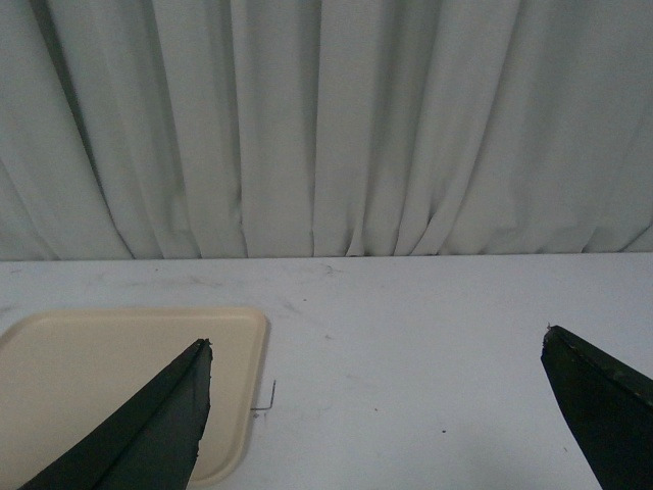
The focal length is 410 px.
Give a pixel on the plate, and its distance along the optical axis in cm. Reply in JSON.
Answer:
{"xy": [230, 394], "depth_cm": 40.8}

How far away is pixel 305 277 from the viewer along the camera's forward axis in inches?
23.34

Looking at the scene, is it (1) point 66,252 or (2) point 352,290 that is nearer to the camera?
(2) point 352,290

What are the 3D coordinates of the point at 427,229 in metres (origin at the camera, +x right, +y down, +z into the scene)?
(0.147, -0.031, 0.597)

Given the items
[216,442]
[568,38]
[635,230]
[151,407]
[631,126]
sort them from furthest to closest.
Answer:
[635,230]
[631,126]
[568,38]
[216,442]
[151,407]

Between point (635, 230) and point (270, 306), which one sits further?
point (635, 230)

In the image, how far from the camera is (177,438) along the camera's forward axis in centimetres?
8.0

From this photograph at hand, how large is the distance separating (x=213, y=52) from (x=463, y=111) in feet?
0.964

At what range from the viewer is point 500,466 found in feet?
1.137

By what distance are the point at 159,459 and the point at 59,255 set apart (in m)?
0.676

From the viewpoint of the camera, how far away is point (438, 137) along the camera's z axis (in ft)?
1.645

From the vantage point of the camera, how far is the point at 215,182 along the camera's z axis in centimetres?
53.5

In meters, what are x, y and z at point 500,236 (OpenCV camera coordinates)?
(0.263, -0.021, 0.615)

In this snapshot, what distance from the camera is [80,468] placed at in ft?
0.202

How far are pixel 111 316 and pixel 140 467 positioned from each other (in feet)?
1.659

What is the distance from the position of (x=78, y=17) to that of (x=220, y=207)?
0.859ft

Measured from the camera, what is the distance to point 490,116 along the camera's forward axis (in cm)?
49.6

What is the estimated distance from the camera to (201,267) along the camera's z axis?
0.616 meters
